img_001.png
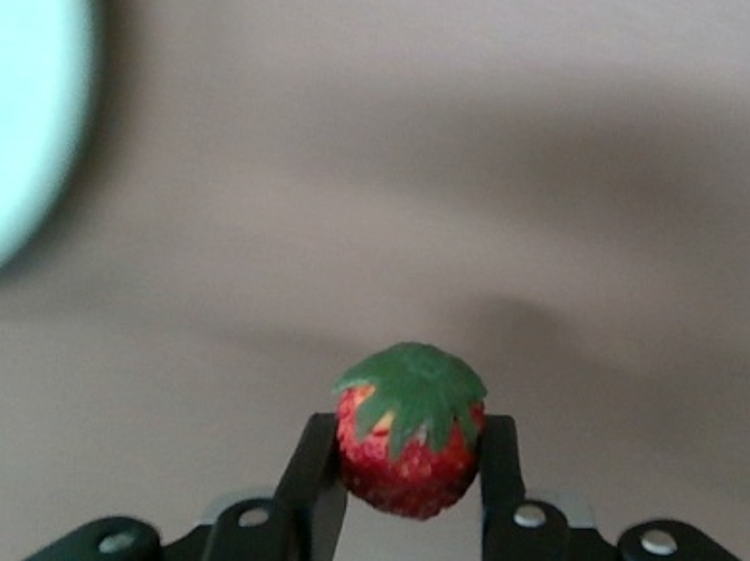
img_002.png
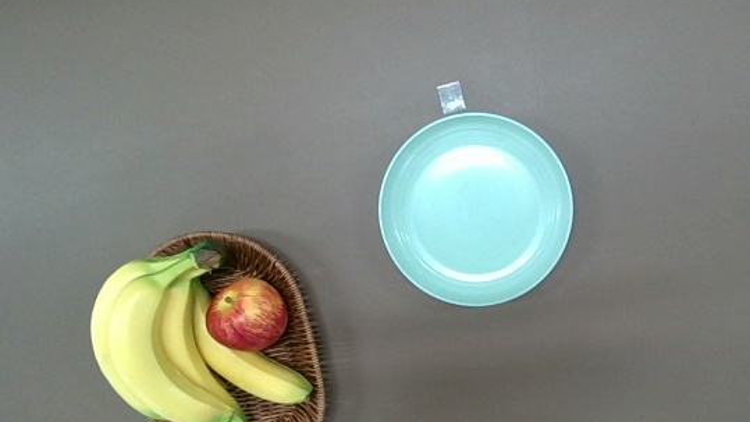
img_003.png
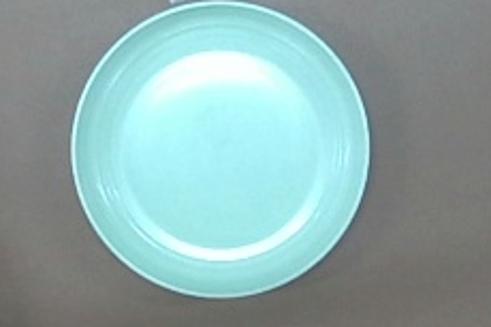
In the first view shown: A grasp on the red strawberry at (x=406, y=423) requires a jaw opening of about 0.029 metres.
